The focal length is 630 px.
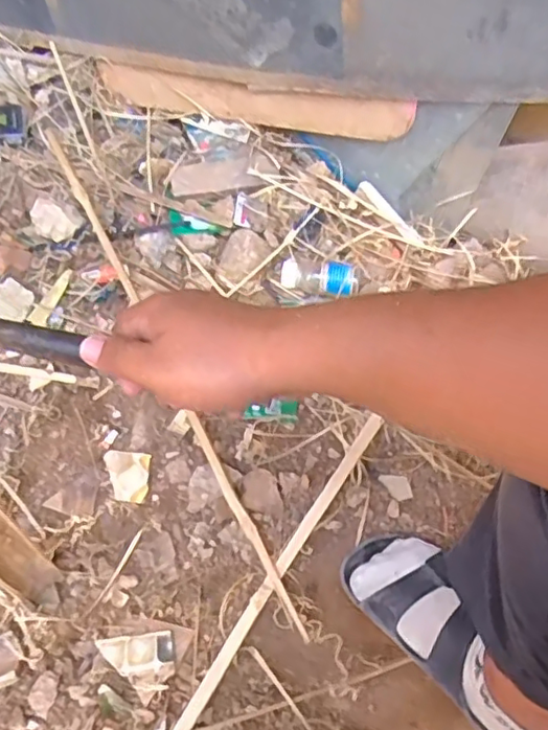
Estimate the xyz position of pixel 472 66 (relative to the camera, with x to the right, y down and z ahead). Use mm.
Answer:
(217, -326, 688)

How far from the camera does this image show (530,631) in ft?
1.453

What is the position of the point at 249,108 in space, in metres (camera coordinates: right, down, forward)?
(-0.032, -0.336, 0.834)

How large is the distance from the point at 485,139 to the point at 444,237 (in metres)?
0.123

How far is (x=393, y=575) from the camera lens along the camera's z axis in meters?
0.611

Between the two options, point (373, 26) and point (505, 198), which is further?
point (505, 198)

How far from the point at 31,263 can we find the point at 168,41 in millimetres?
330

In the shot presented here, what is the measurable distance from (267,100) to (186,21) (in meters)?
0.130

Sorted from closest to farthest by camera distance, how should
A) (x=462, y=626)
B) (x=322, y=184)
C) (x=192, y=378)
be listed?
(x=192, y=378), (x=462, y=626), (x=322, y=184)

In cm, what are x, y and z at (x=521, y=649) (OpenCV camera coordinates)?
(18.7, 21.6, 46.4)

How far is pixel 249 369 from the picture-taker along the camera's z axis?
0.321 metres

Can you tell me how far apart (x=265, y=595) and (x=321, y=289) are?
0.360 metres

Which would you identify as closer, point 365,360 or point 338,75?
point 365,360

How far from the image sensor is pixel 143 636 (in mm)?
608

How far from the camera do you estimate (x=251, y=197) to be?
81.1 centimetres

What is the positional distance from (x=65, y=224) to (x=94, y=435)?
0.914 feet

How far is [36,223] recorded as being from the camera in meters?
0.821

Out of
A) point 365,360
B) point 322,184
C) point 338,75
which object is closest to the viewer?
point 365,360

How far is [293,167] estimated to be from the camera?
2.783 ft

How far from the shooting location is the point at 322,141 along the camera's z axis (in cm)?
83.2

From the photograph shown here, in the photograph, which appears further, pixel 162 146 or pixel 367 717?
pixel 162 146

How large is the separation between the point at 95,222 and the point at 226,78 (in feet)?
0.811

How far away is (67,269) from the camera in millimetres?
815
